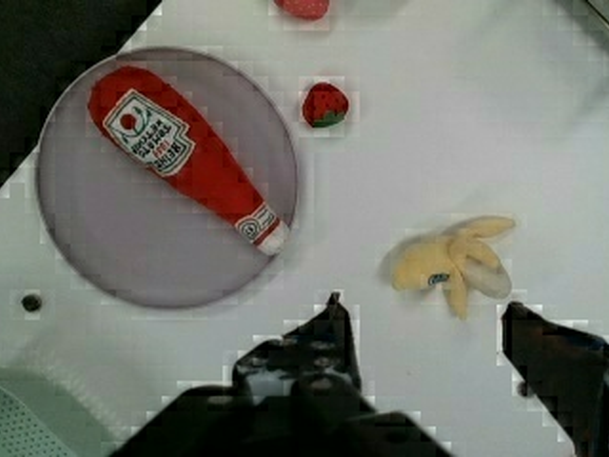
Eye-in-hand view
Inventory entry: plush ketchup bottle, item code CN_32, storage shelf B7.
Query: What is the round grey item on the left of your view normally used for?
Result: It is a plate, normally used for serving or holding food.
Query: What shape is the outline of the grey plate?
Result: Round, like a circle
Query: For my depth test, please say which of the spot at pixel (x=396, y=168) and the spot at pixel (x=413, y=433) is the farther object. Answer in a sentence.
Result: From the camera's viewpoint, the farther of the spot at pixel (x=396, y=168) and the spot at pixel (x=413, y=433) is the spot at pixel (x=396, y=168).
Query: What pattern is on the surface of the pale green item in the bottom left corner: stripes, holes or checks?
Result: Holes
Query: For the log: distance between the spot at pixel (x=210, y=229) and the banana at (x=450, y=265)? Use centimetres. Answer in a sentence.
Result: The 3D distance between the spot at pixel (x=210, y=229) and the banana at (x=450, y=265) comes to 24 cm.
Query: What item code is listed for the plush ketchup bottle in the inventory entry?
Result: The item code listed for the plush ketchup bottle is CN_32.
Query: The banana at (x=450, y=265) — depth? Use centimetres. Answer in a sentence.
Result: The camera is separated from the banana at (x=450, y=265) by 58 cm.
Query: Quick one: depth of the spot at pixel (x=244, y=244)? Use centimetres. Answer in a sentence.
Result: The z-distance from the camera to the spot at pixel (x=244, y=244) is 58 cm.
